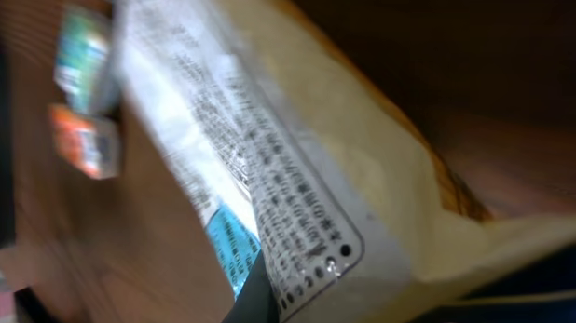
depth at the surface at (x=515, y=68): 4.5 inches.
depth of the surface at (x=336, y=41): 5.9 inches.
depth reading for the surface at (x=77, y=277): 15.2 inches.
the surface at (x=85, y=260) distance from lens: 14.3 inches.
closer to camera (the surface at (x=90, y=168) vs the surface at (x=114, y=242)): The surface at (x=90, y=168).
